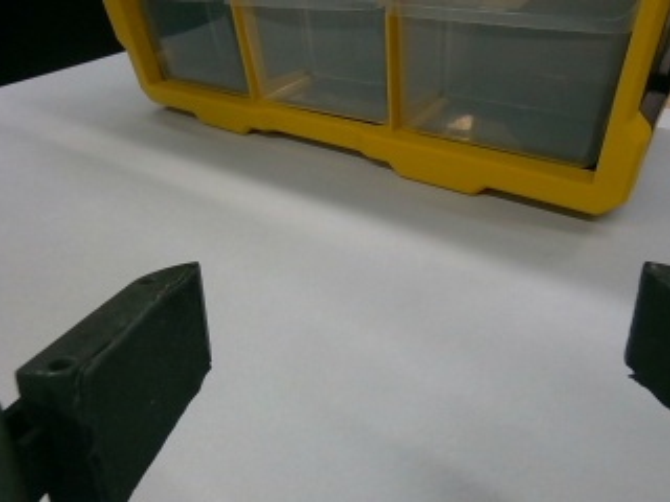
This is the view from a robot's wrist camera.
how far away is the spot at pixel (x=562, y=285) from the camera in this shot
(in centimeters) 19.1
How far are the spot at pixel (x=296, y=260) and the spot at pixel (x=652, y=155) from each other? (in centimeters) 23.2
how much farther is the spot at pixel (x=421, y=239) compared to the spot at pixel (x=532, y=26)
(in centimeters) 4.1
Which of these two is further from the camera: the spot at pixel (x=155, y=49), the spot at pixel (x=652, y=155)? spot at pixel (x=155, y=49)
Please determine how far apart the spot at pixel (x=421, y=239) and the spot at pixel (x=394, y=260) are. (in centimeters) 2.1
How far back from the lens is the spot at pixel (x=296, y=260)? (in centimeters) 22.9
What distance separates the spot at pixel (x=394, y=260) from the camera? (in centimeters) 21.9
